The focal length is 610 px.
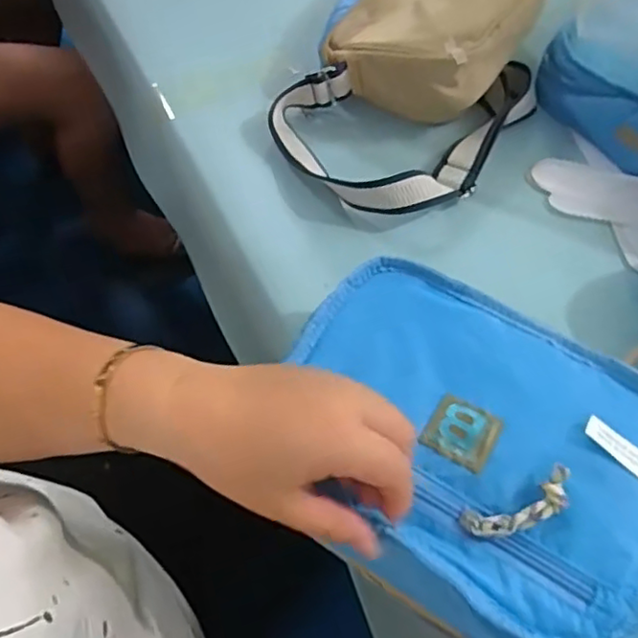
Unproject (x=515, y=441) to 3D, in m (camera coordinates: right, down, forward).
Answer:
(0.106, 0.064, 0.350)

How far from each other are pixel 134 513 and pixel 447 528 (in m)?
0.32

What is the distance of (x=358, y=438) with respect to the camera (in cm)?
29.4

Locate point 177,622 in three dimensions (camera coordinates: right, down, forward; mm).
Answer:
(-101, 210, 452)

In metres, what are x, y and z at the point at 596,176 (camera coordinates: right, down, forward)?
(0.234, -0.124, 0.528)

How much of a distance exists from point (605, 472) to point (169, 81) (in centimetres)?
54.3

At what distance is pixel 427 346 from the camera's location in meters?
0.39

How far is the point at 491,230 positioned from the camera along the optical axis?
50.6cm

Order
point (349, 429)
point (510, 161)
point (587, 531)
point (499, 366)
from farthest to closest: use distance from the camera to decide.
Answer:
point (510, 161)
point (499, 366)
point (587, 531)
point (349, 429)

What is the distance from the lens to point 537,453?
1.134 feet

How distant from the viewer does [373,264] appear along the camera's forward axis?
16.11 inches

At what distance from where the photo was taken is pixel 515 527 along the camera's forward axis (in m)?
0.33

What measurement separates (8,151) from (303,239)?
2.294 ft

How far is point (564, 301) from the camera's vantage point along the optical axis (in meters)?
0.47

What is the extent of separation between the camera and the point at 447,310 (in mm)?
399

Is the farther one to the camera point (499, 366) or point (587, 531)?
point (499, 366)

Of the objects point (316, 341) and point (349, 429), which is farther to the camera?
point (316, 341)

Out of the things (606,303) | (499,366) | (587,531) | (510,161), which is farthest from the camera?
(510,161)

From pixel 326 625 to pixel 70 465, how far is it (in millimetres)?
261

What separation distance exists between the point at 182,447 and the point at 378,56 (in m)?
0.37

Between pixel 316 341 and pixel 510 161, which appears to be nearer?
pixel 316 341

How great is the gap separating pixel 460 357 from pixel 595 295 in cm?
15.8

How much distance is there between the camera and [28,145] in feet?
3.18
